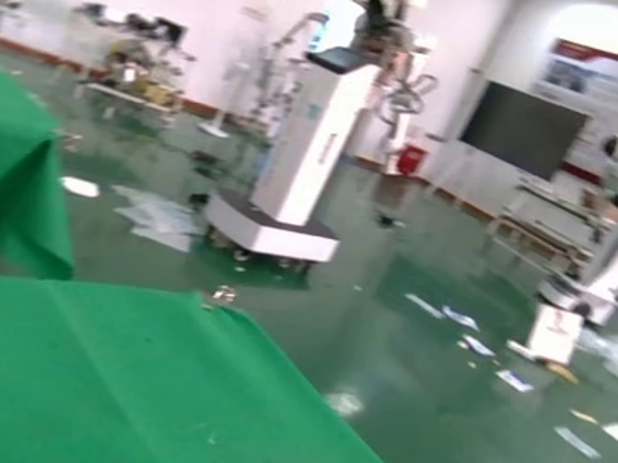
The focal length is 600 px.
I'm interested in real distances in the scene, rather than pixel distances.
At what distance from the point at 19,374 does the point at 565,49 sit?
24.426 ft

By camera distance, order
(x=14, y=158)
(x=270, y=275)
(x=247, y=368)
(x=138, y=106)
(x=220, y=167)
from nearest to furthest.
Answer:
1. (x=247, y=368)
2. (x=14, y=158)
3. (x=270, y=275)
4. (x=220, y=167)
5. (x=138, y=106)

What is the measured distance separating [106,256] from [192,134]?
294.5 centimetres

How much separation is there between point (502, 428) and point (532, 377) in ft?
2.733

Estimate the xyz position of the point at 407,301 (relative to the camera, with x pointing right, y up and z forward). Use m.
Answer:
(0.591, -0.433, 3.753)

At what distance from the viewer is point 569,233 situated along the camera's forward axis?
6.257 m

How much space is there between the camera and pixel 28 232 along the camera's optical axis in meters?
1.298

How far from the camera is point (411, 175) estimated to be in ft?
25.239

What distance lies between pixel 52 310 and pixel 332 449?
0.360m

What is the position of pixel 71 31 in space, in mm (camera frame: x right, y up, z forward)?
(-2088, 1756, 5200)

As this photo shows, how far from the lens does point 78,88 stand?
5.159 m

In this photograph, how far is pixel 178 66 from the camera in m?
5.777

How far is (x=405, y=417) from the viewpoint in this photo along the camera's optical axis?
2422mm

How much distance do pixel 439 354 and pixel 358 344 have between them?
576mm

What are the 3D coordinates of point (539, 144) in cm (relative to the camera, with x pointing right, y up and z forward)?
(233.7, 87.5, 652.2)

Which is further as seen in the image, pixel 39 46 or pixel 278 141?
pixel 39 46

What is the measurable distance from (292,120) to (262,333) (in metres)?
2.283

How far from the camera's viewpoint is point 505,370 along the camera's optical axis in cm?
340.8

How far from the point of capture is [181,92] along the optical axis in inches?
231.96

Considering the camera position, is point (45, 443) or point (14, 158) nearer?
point (45, 443)

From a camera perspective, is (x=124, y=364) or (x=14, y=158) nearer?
(x=124, y=364)

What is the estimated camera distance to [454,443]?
2413mm

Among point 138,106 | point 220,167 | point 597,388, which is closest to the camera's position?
point 597,388
